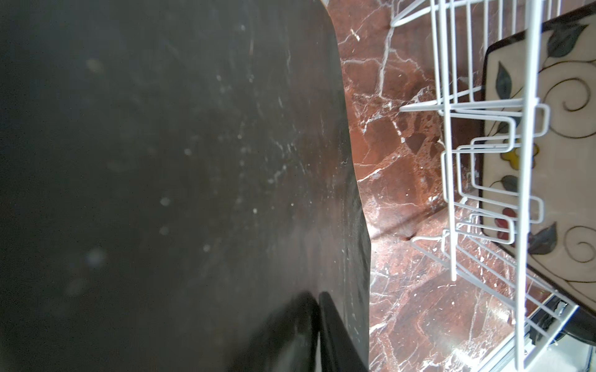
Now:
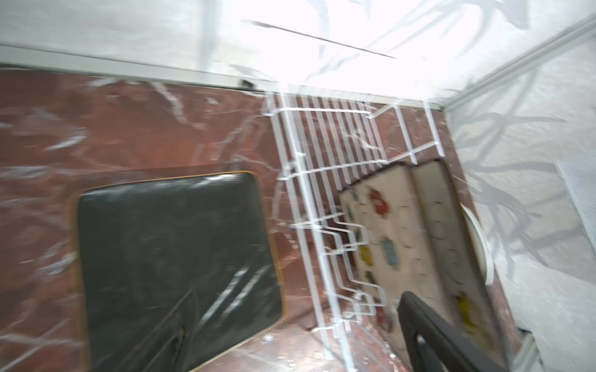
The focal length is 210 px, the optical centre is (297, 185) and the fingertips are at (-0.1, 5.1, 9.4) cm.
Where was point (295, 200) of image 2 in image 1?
[411, 65]
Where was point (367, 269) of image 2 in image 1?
[509, 173]
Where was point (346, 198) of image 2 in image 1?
[501, 58]
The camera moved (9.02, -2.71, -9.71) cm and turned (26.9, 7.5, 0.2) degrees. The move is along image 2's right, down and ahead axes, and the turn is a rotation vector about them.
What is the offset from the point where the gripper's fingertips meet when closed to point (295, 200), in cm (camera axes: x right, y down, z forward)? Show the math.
In image 1: (411, 65)
Lens distortion: small
With the camera's turn undone = (411, 65) rotated by (-26.9, -7.5, -0.2) degrees = (365, 177)
Parallax in x = 365 - 295 = 70 px
Pixels from centre = 365 - 297 = 68 px
Depth = (focal length × move right - pixels from centre × move ahead) / parallax = (210 × 9.02 - 68 × (-9.71)) / 70 = (1894.2 - (-660.28)) / 70 = 2554.48 / 70 = 36.5 cm
Right of the camera ≈ -0.4 cm
Down from the camera ≈ 2.4 cm
Offset = (right, down, depth) - fingertips = (-0.4, 2.4, 36.5) - (-0.1, 5.1, 9.4) = (-0.3, -2.7, 27.1) cm
Would the fingertips close on that exact spot? no
